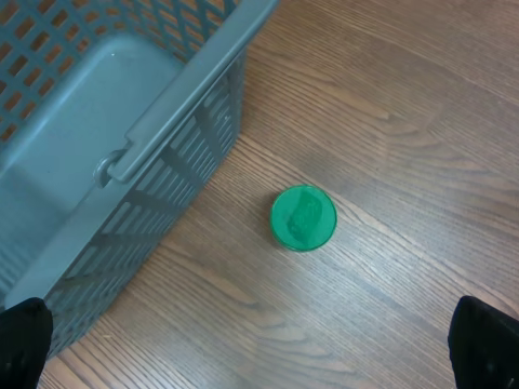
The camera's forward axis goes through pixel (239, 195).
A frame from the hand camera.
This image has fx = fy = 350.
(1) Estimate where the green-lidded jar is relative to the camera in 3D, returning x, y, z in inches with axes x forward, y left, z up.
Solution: [13.7, -2.5, -0.6]
